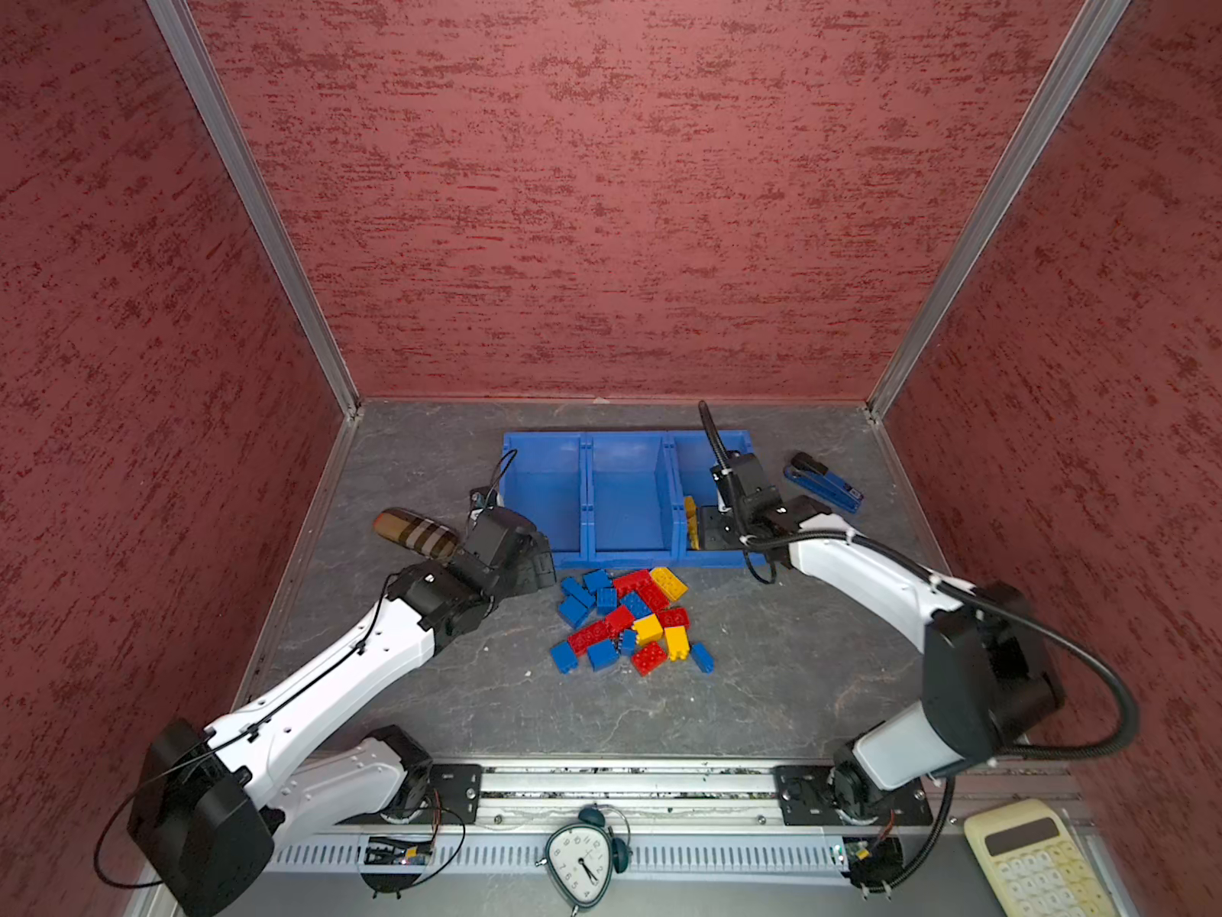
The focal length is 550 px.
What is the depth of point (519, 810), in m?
0.751
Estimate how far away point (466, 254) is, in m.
0.989
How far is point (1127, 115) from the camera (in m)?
0.691
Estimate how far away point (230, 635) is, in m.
0.874
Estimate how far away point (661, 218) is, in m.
0.929
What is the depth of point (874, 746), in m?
0.627
